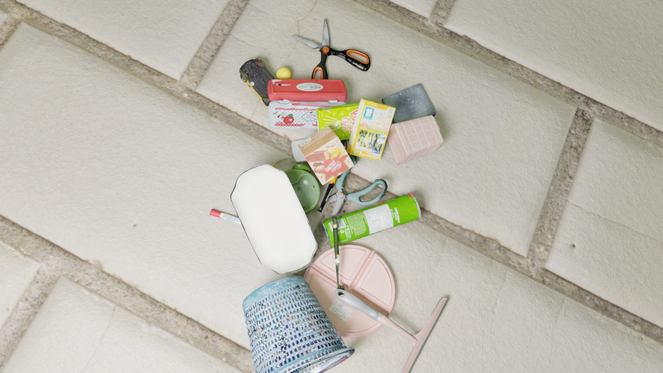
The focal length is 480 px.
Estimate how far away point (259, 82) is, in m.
1.221
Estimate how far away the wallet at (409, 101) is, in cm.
126.6
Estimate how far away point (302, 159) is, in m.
1.208
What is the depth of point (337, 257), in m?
1.093
